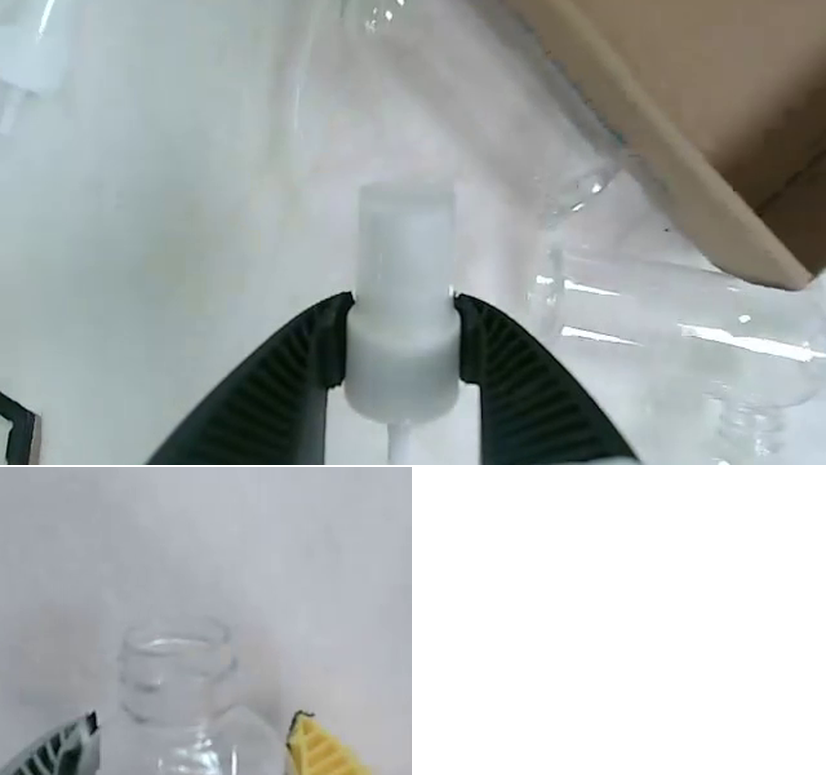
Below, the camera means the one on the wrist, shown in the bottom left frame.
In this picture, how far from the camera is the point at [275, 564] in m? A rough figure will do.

0.13 meters

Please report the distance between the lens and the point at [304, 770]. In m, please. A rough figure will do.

0.11 meters

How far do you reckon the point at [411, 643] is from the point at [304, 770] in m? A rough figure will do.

0.04 meters

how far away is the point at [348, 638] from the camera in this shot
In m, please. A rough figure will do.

0.13 meters

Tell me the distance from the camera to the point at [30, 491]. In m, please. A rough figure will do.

0.12 meters

